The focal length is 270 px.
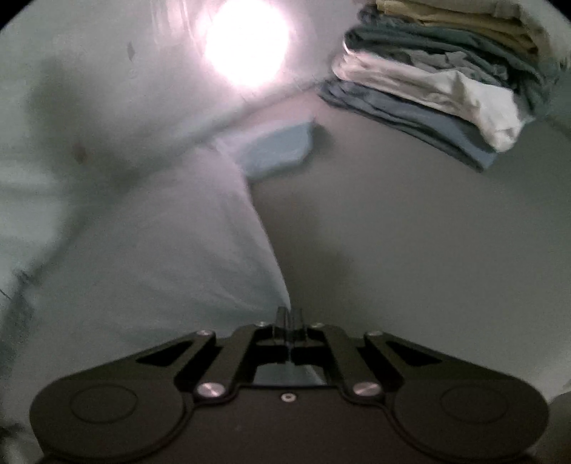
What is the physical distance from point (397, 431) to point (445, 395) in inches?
0.67

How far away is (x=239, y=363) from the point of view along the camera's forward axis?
2.72 inches

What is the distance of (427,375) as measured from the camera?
5.7cm

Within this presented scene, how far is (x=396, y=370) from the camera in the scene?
6.2 cm

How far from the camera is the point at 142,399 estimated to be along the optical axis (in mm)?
46

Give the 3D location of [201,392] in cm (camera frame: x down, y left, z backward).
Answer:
(3.4, 2.1, -5.4)

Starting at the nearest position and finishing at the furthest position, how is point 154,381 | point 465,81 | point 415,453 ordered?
1. point 415,453
2. point 154,381
3. point 465,81

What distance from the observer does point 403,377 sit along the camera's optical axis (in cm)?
5.8

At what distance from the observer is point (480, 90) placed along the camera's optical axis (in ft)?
0.67

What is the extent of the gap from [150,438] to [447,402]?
6.3 centimetres

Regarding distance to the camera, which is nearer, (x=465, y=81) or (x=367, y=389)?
(x=367, y=389)

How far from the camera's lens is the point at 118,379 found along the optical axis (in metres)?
0.05

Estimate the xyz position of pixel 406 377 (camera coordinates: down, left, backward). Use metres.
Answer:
(0.033, -0.029, -0.058)

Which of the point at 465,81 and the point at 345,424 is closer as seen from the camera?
the point at 345,424

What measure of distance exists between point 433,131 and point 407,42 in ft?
0.51

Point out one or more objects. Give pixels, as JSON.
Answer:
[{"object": "light", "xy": [246, 43]}]

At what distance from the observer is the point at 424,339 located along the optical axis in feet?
0.50

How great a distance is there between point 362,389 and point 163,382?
4.9 centimetres
